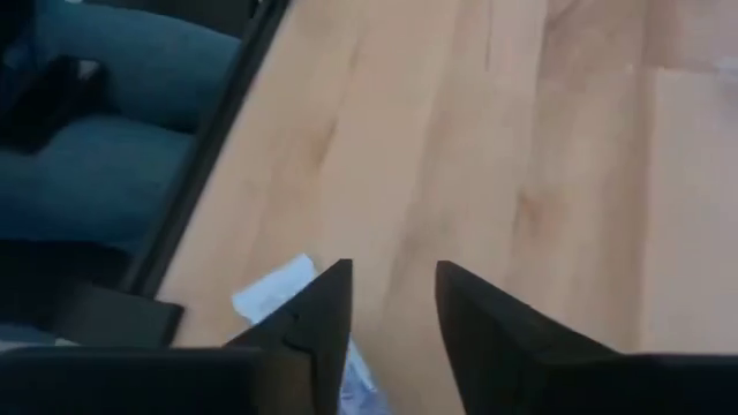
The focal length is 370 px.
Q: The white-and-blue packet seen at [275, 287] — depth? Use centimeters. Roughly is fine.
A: It's roughly 16 cm from the lens.
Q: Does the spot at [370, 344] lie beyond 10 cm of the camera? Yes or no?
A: Yes
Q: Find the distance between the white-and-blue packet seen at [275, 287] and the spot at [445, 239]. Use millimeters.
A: About 77 mm.
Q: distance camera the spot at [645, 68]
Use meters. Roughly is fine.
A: About 0.18 m.
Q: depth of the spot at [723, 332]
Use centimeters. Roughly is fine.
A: It's 13 cm away.
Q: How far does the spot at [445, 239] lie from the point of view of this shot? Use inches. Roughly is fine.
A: Around 6 in.
